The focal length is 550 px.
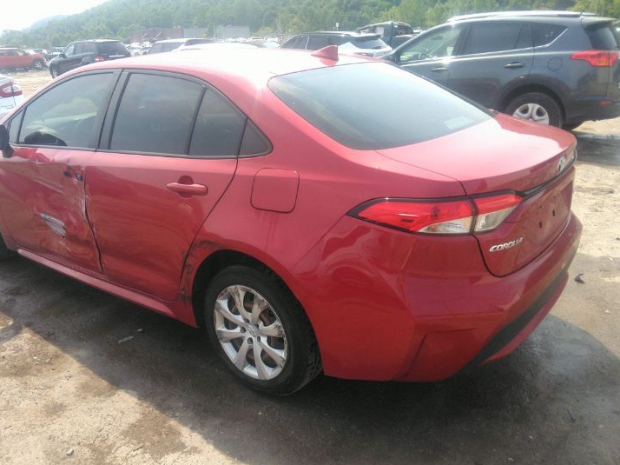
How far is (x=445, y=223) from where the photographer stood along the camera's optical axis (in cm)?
206

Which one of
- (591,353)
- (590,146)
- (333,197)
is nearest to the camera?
(333,197)

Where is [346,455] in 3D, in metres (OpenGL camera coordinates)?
(0.16, -0.96, -2.37)

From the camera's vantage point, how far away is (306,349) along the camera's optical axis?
246 centimetres

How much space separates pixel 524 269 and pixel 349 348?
78cm

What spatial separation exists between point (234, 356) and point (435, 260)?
4.02 feet

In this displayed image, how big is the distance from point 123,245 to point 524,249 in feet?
6.84

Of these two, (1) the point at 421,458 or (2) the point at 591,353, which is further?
(2) the point at 591,353

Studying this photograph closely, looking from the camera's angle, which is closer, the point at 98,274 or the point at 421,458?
the point at 421,458

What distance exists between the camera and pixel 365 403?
8.87 ft

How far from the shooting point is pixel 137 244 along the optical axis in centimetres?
301

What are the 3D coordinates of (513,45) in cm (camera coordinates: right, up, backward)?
(272, 249, -752)

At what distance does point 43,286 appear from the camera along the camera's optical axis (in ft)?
13.6

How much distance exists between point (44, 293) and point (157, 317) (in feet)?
3.36

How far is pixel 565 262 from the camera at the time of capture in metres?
2.63

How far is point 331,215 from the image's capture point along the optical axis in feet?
7.23

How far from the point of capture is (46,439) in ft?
8.32

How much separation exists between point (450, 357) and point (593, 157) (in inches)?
231

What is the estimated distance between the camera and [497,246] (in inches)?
84.3

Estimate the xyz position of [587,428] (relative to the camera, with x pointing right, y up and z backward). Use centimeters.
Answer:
(123, -86, -247)

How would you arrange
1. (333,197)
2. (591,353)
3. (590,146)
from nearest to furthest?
(333,197), (591,353), (590,146)

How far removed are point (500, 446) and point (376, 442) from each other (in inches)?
20.7
